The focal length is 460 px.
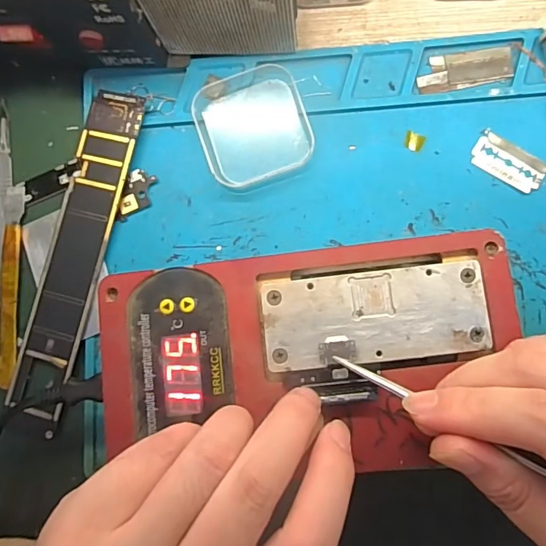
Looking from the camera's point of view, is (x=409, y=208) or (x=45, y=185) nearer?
(x=409, y=208)

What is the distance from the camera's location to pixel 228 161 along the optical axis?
279 mm

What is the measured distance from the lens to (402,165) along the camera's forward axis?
0.269 meters

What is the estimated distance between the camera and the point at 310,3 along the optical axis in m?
0.285

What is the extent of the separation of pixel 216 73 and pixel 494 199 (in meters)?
0.185

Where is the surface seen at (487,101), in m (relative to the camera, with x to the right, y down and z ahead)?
(0.130, -0.104, 0.265)

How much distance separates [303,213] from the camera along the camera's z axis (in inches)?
10.85

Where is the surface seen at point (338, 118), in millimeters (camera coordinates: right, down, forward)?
(41, -95, 276)

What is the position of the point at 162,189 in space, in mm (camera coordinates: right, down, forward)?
(-67, -52, 287)

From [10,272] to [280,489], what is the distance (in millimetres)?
220

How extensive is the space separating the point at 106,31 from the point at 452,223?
0.720ft

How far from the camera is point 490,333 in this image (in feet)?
0.664

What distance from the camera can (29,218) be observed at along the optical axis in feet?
0.983

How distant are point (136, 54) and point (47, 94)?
0.073 metres

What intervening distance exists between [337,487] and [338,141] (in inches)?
7.49

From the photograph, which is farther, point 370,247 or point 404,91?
point 404,91

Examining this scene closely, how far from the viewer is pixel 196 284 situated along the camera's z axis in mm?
225

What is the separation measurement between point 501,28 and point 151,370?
0.935 ft

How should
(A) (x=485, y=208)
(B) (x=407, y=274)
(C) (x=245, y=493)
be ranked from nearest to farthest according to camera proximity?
(C) (x=245, y=493) < (B) (x=407, y=274) < (A) (x=485, y=208)

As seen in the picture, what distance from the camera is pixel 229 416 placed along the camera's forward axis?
0.186m

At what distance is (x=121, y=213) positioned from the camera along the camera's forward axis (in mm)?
289

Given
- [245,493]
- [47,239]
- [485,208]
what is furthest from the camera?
[47,239]

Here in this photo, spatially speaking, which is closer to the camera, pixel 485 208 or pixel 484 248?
pixel 484 248
